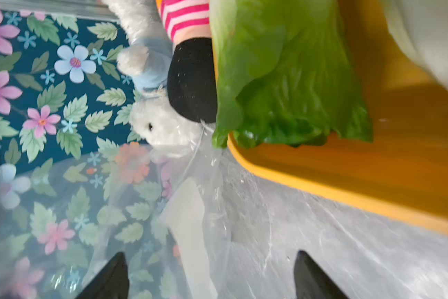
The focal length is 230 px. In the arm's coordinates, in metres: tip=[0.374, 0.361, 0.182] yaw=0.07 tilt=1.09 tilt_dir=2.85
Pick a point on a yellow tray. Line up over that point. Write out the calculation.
Yellow tray: at (438, 175)
Going straight down, the gripper lands at: (396, 190)
Offset right in the picture: about 0.033 m
Offset up in the picture: about 0.027 m
Picture right, in the arm's axes = (cos(yaw), sin(yaw)) = (cos(0.07), sin(0.07)) = (0.998, 0.070)
Picture up, in the arm's axes = (-sin(yaw), cos(yaw)) = (-0.070, 0.998)
Move = offset right * picture right + offset up * picture up = 0.033 * (0.998, 0.070) + 0.027 * (-0.070, 0.998) = (0.031, 0.029) m
Goal = tip + move = (0.374, 0.361) + (0.031, 0.029) = (0.405, 0.390) m
Length of the move = sqrt(0.031^2 + 0.029^2) = 0.042 m
Lined up already (within 0.02 m)? 0.042 >= 0.02, so no
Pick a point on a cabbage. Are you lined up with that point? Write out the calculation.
Cabbage: at (288, 93)
Going straight down, the gripper lands at: (396, 190)
Offset right in the picture: about -0.018 m
Offset up in the picture: about 0.065 m
Picture right, in the arm's axes = (cos(yaw), sin(yaw)) = (cos(0.07), sin(0.07)) = (0.998, 0.070)
Picture up, in the arm's axes = (-sin(yaw), cos(yaw)) = (-0.070, 0.998)
Move = offset right * picture right + offset up * picture up = -0.018 * (0.998, 0.070) + 0.065 * (-0.070, 0.998) = (-0.023, 0.064) m
Goal = tip + move = (0.374, 0.361) + (-0.023, 0.064) = (0.351, 0.425) m
Length of the move = sqrt((-0.023)^2 + 0.064^2) = 0.068 m
Lined up (within 0.02 m)? 0.068 >= 0.02, so no
